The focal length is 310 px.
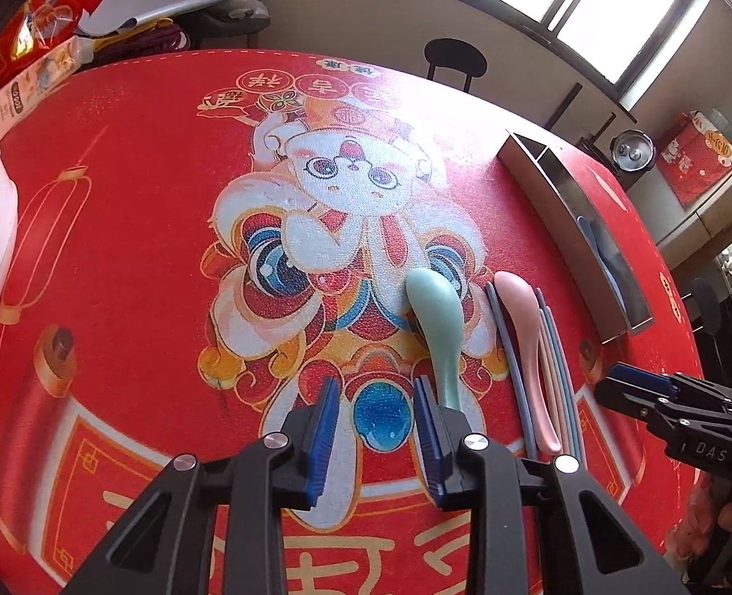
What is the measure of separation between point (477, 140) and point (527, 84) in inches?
44.85

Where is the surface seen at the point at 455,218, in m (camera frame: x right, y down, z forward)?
(0.077, -0.069, 0.254)

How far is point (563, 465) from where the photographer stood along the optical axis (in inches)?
2.39

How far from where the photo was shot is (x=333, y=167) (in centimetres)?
24.3

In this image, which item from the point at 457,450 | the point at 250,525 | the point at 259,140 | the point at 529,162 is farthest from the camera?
the point at 529,162

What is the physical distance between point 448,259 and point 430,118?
238mm

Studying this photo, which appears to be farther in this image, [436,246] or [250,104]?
[250,104]

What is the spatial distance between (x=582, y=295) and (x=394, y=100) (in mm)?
329

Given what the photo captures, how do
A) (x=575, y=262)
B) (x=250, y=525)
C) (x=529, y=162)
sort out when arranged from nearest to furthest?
(x=250, y=525), (x=575, y=262), (x=529, y=162)

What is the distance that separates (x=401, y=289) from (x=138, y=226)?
19.1cm

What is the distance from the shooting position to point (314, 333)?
172 mm

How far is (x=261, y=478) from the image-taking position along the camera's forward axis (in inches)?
2.41

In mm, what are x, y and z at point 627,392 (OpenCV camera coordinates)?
(156, 56, 128)

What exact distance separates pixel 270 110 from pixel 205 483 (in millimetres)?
321

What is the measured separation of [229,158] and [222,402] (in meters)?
0.190

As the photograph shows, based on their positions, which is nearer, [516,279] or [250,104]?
[516,279]

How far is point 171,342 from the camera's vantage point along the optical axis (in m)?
0.144

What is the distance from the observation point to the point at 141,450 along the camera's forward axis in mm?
112

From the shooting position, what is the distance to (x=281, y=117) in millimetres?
264

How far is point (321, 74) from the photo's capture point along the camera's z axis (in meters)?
0.339

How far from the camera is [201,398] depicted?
0.136 metres

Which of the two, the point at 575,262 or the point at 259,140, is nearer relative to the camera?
the point at 259,140

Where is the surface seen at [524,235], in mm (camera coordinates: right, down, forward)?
(159, -63, 278)
